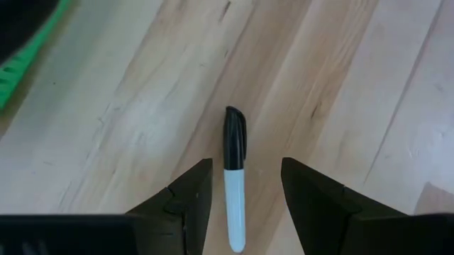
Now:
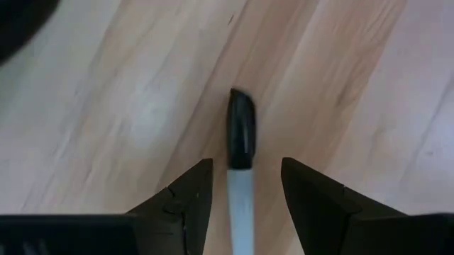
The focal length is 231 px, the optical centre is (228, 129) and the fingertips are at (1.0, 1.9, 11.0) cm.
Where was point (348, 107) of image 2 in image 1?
[319, 121]
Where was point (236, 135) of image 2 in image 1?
[230, 143]
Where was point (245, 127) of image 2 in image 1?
[237, 137]
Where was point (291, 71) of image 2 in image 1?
[273, 93]
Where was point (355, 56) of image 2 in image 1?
[323, 80]
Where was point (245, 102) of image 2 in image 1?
[237, 117]
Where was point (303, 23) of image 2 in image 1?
[282, 55]
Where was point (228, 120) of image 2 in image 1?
[224, 131]
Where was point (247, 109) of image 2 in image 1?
[239, 123]
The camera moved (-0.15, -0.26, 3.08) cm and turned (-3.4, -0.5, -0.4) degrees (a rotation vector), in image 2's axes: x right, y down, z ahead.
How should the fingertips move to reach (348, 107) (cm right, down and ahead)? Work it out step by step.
Match in image 1: (319, 121)
Lens distortion: small
With the camera's turn undone = (319, 121) rotated by (3.4, 0.5, 0.4) degrees = (322, 108)
Shift in x = 322 - 348 = -26 px
Pixels from centre = 322 - 228 = 94 px
Depth = (focal length * move right - pixels from centre * move ahead) / shift = (231 * (-0.15) - 94 * 3.08) / (-26) = (-34.65 - 289.52) / (-26) = -324.17 / (-26) = 12.5 cm
Right of the camera = (x - centre x) * depth / focal length = (348 - 228) * 12.5 / 231 = 6.5 cm
Down from the camera = (y - centre y) * depth / focal length = (107 - 129) * 12.5 / 231 = -1.2 cm
Offset = (right, down, depth) - fingertips = (6.5, -1.2, 12.5) - (1.0, 1.9, 11.0) = (5.5, -3.1, 1.5) cm
Would the fingertips close on that exact spot? no
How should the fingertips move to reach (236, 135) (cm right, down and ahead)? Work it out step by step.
Match in image 1: (230, 143)
Lens distortion: small
With the camera's turn undone = (230, 143) rotated by (3.4, 0.5, 0.4) degrees = (232, 129)
Shift in y = 129 - 135 = -6 px, too small to triangulate
Estimated depth ~ 10.8 cm
Right of the camera = (x - centre x) * depth / focal length = (236 - 228) * 10.8 / 231 = 0.4 cm
Down from the camera = (y - centre y) * depth / focal length = (135 - 129) * 10.8 / 231 = 0.3 cm
Offset = (right, down, depth) - fingertips = (0.4, 0.3, 10.8) - (1.0, 1.9, 11.0) = (-0.6, -1.6, -0.2) cm
Would the fingertips close on that exact spot? maybe
